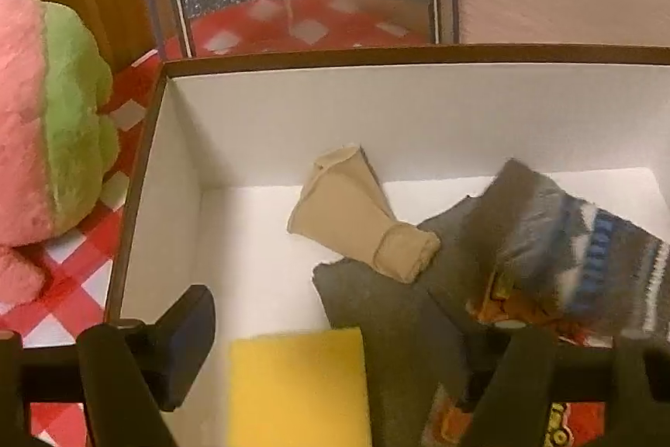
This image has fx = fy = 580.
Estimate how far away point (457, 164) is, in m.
0.377
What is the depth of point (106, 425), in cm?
6.8
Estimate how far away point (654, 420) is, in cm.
6.2
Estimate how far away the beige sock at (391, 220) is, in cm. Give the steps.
Physical span ≈ 8.9 cm
Endpoints: (307, 182), (439, 242)
Apparent span = sqrt((439 - 307)^2 + (242 - 182)^2) = 145 px
Depth = focal length * physical span / apparent span = 580 * 8.9 / 145 = 35.6 cm
